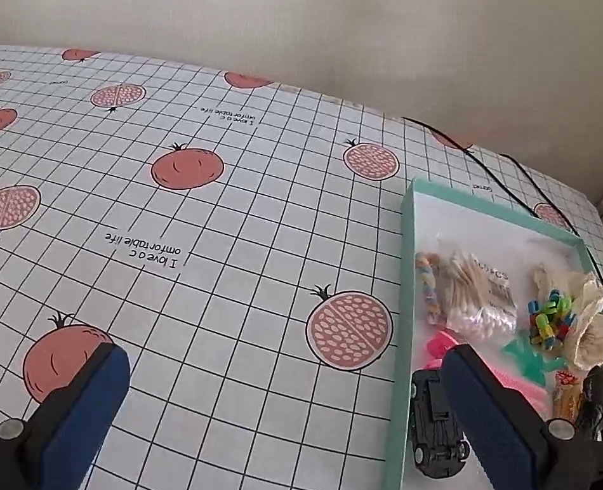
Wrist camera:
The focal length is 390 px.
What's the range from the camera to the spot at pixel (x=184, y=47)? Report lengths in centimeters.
56.1 centimeters
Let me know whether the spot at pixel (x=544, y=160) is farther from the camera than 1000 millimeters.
nope
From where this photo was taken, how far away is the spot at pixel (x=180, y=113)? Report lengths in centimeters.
42.1 centimeters
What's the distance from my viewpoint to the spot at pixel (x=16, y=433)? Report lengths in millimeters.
58 millimeters
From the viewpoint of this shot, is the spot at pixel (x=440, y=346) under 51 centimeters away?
yep
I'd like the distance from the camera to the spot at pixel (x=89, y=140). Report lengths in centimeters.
36.4 centimeters
